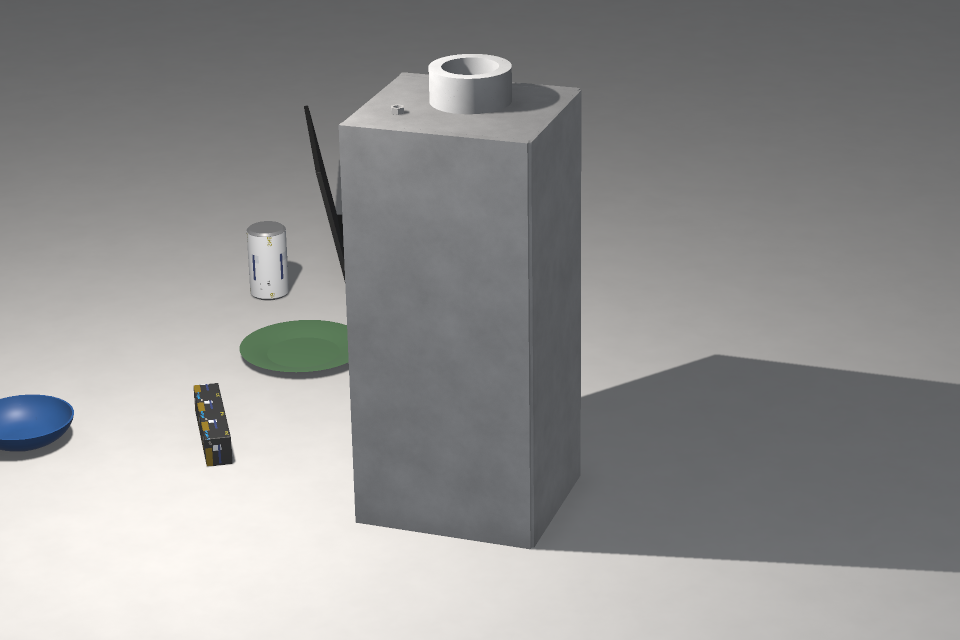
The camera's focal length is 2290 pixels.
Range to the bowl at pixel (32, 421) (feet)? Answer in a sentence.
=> The distance between the lens and the bowl at pixel (32, 421) is 11.3 feet.
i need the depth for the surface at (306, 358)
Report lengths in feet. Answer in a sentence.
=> In camera coordinates, the surface at (306, 358) has a depth of 12.0 feet.
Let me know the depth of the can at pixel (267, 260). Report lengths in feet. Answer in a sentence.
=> The distance from the camera to the can at pixel (267, 260) is 12.6 feet.
